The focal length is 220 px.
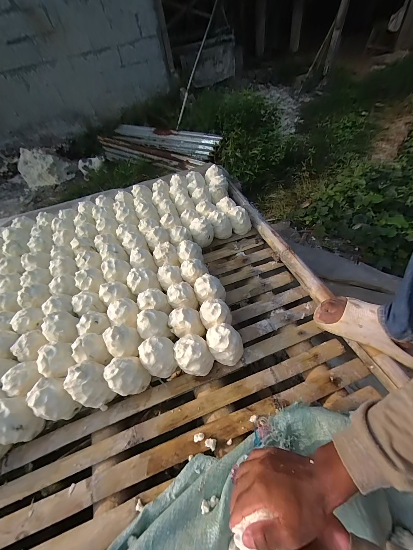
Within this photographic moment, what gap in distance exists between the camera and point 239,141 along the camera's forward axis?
89.33 inches

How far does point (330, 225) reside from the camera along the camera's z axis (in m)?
1.717

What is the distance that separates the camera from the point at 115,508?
0.430 metres

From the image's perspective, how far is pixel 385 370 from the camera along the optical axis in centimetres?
49.6

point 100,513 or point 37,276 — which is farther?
point 37,276

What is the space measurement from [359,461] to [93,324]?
587 mm

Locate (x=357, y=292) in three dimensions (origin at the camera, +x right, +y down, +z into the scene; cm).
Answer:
(69.5, 7.9, 101.9)

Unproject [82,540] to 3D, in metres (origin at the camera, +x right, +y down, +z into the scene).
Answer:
(-0.227, 0.487, 0.405)

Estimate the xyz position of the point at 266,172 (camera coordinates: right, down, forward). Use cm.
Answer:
(60.4, -104.2, 223.4)

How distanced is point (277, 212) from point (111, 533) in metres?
2.151

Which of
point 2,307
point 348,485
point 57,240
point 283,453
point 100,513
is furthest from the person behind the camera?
point 57,240

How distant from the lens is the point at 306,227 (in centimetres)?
182.5

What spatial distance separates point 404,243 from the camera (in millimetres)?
1420

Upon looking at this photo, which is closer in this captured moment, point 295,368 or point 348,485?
point 348,485

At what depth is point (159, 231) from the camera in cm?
76.6

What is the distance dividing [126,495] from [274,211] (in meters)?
2.202

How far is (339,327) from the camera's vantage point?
0.528m

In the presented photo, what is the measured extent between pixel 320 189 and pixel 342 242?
0.538 metres

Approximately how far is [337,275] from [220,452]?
1.002 meters

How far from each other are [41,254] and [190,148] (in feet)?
7.628

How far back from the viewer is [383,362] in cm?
50.2

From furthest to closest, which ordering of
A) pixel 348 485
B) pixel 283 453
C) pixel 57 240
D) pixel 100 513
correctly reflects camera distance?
pixel 57 240
pixel 100 513
pixel 283 453
pixel 348 485

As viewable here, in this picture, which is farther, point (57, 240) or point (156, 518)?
point (57, 240)
